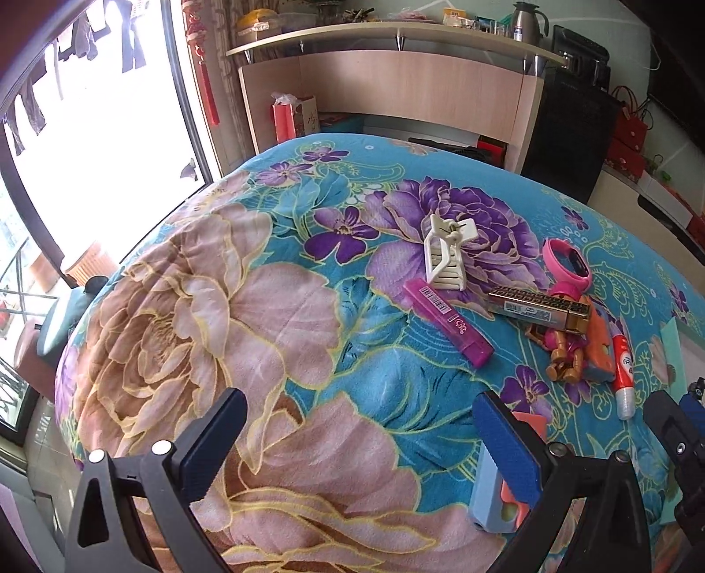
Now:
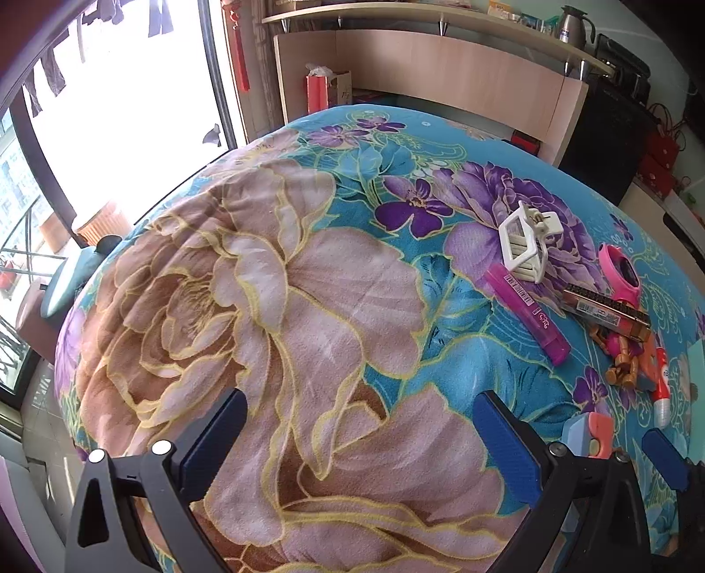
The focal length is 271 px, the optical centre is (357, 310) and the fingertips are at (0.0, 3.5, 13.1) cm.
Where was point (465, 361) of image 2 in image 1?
[377, 371]
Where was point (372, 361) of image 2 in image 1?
[292, 376]
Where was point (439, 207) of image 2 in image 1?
[366, 231]
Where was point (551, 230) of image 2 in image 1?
[465, 237]
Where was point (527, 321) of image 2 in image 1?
[443, 328]
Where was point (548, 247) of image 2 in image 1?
[476, 253]
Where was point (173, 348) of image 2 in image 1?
[147, 374]
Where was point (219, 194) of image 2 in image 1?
[178, 242]
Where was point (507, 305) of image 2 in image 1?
[425, 315]
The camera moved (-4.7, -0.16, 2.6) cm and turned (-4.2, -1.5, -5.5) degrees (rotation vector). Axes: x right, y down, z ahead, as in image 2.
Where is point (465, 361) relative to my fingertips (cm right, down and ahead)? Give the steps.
Same point in image 1: (377, 371)
Lens distortion: too large to triangulate
Estimated depth ≈ 14.1 cm
Right of the camera ≈ 6.0 cm
Down from the camera ≈ 2.8 cm
From the fingertips = (right, down, depth) - fingertips = (6.0, 2.8, 14.1) - (0.0, 3.5, 13.1) = (6.0, -0.7, 1.0) cm
If I closed now, would that point be between the fingertips? no
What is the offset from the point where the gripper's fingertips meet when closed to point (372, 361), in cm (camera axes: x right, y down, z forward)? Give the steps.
Same point in image 1: (292, 376)
Lens distortion: small
Corrected for the turn = (292, 376) rotated by (4.2, 1.5, 5.5) degrees = (295, 349)
Disparity in x = 295 - 372 = -77 px
Pixels from centre = 295 - 357 = -62 px
Depth = (focal length × move right - pixels from centre × move ahead) / disparity = (271 × (-4.7) - (-62) × 2.6) / (-77) = (-1273.7 - (-161.2)) / (-77) = -1112.5 / (-77) = 14.4 cm
Right of the camera = (x - centre x) × depth / focal length = (372 - 357) × 14.4 / 271 = 0.8 cm
Down from the camera = (y - centre y) × depth / focal length = (361 - 310) × 14.4 / 271 = 2.7 cm
From the fingertips = (right, down, depth) - fingertips = (0.8, 2.7, 14.4) - (0.0, 3.5, 13.1) = (0.8, -0.8, 1.3) cm
If I closed now, would that point be between the fingertips? maybe
